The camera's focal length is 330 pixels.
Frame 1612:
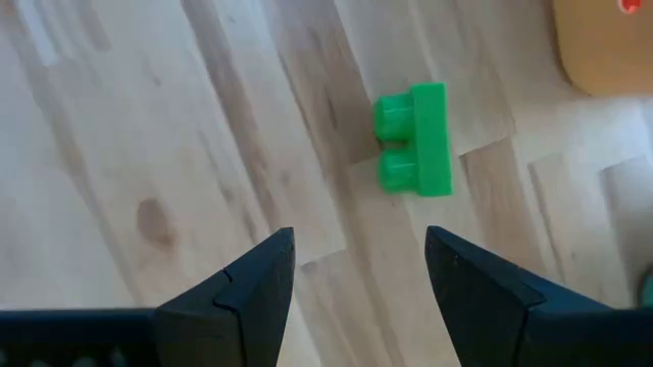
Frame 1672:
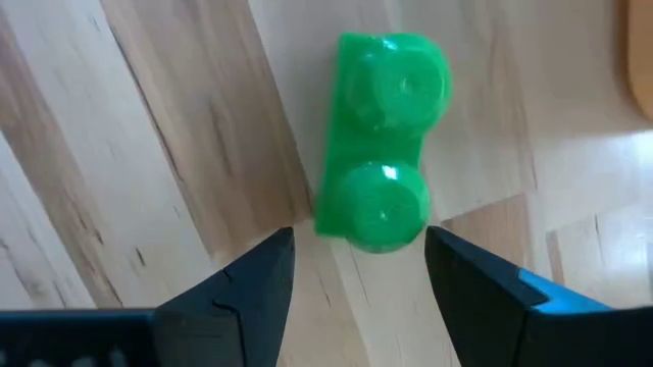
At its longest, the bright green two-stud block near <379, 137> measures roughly 6cm.
